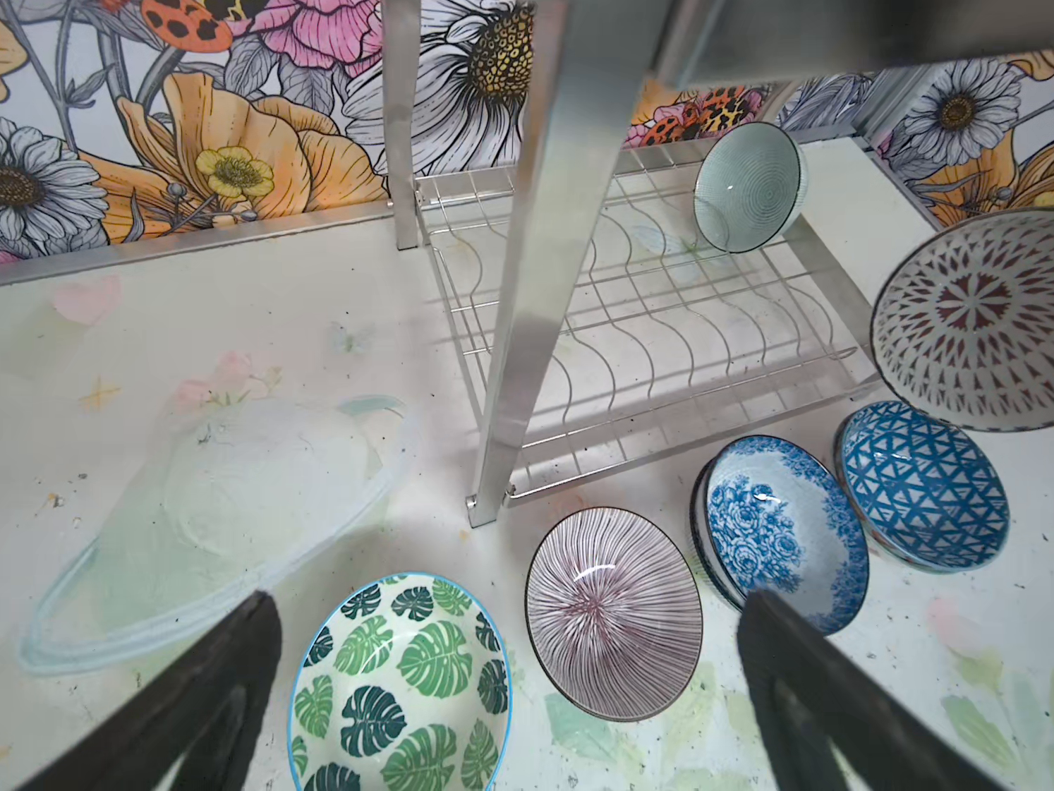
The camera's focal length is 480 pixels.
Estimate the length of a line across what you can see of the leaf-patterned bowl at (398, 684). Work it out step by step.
Real size ≈ 12.3 cm
Edge pixels: (295, 681), (513, 681)
Apparent size = 513 − 295 = 218 px
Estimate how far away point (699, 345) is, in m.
0.469
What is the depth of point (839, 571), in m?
0.323
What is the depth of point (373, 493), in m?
0.368
